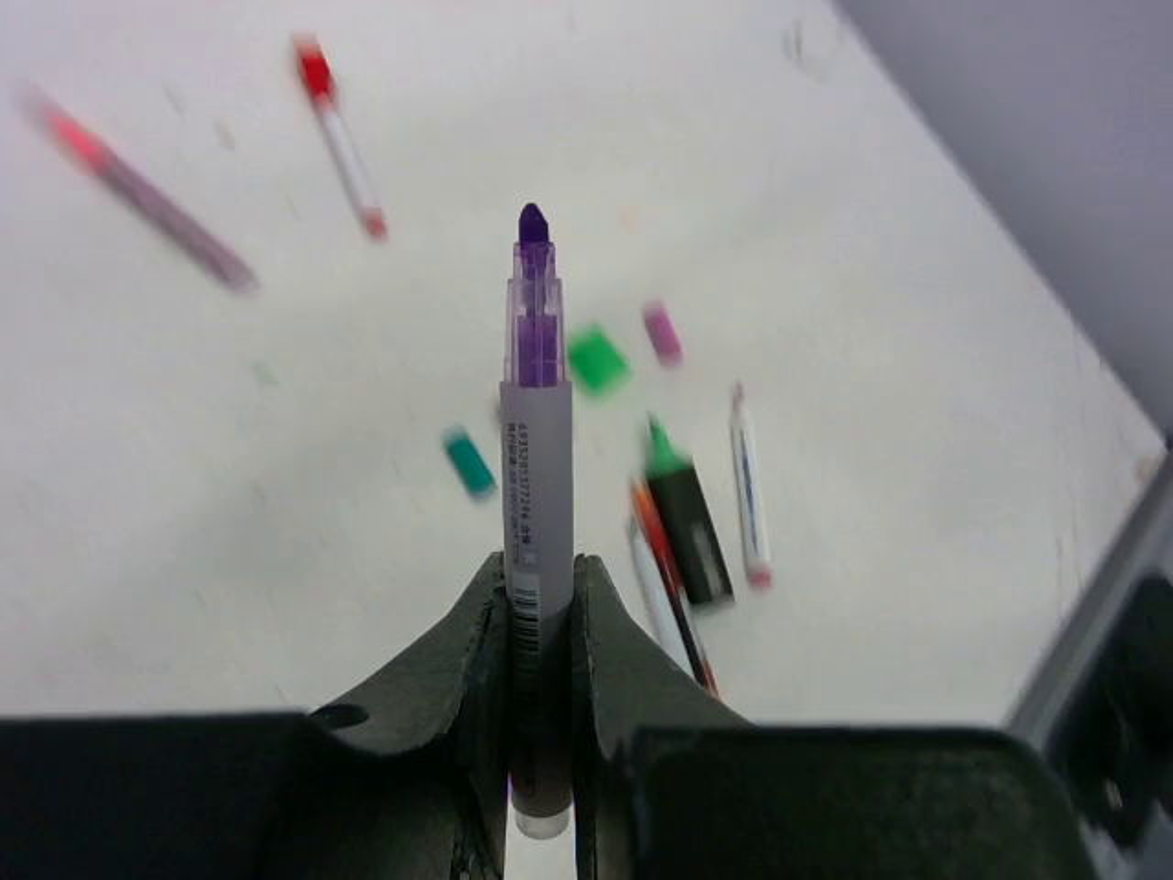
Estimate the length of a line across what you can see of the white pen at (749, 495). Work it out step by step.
Real size ~ 11.7 cm
Edge pixels: (736, 388), (761, 590)
Apparent size = sqrt((761 - 736)**2 + (590 - 388)**2) = 204 px
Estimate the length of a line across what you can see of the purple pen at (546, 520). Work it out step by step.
Real size ~ 1.0 cm
Edge pixels: (505, 522), (572, 520)
Apparent size = sqrt((572 - 505)**2 + (522 - 520)**2) = 67 px
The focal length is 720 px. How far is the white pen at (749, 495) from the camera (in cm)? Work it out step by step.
Depth = focal length * real size / apparent size = 720 * 11.7 / 204 = 41.3 cm
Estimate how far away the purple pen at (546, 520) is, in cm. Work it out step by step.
Depth = focal length * real size / apparent size = 720 * 1.0 / 67 = 10.7 cm
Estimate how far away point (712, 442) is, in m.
0.397
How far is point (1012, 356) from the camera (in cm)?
54.8
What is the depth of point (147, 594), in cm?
26.3
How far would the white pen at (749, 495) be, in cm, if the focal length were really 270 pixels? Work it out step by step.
Depth = focal length * real size / apparent size = 270 * 11.7 / 204 = 15.5 cm
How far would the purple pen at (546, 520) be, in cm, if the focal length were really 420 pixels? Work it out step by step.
Depth = focal length * real size / apparent size = 420 * 1.0 / 67 = 6.3 cm
